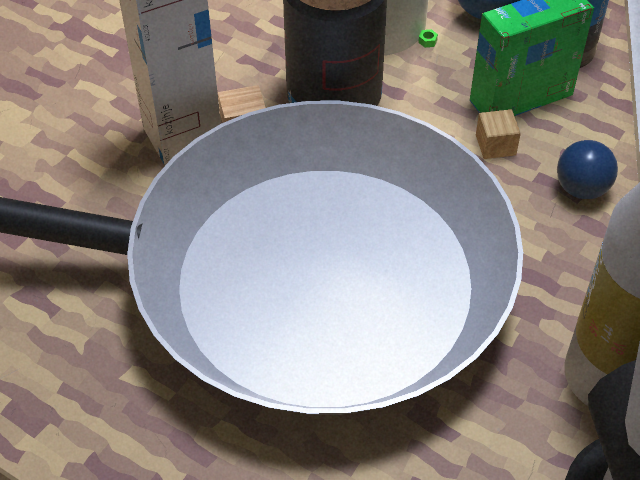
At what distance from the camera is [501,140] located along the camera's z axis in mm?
760

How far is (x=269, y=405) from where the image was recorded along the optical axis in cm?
60.3

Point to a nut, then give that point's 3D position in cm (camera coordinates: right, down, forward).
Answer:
(428, 35), at (8.3, -15.7, 84.9)

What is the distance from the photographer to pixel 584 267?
0.715m

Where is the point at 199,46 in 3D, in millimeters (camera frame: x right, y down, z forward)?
(-77, -124, 705)

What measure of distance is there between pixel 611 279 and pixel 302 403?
19.5 centimetres

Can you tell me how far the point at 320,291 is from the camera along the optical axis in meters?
0.700

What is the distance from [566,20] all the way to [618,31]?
130mm

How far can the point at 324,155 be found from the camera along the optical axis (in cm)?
75.8

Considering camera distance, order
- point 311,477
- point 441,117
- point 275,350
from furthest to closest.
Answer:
point 441,117 → point 275,350 → point 311,477

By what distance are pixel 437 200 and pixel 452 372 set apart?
0.158 m

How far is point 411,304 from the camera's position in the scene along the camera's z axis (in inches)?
27.29

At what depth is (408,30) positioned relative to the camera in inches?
32.67

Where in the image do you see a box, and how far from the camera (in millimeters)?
[529,54], 753 millimeters

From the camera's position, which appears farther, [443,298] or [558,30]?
[558,30]

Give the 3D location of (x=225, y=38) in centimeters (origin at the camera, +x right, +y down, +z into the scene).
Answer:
(-7.3, -15.6, 85.3)

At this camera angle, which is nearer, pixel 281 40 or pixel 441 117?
pixel 441 117

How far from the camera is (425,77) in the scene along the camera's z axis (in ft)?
2.707

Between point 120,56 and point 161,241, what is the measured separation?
20.6 centimetres
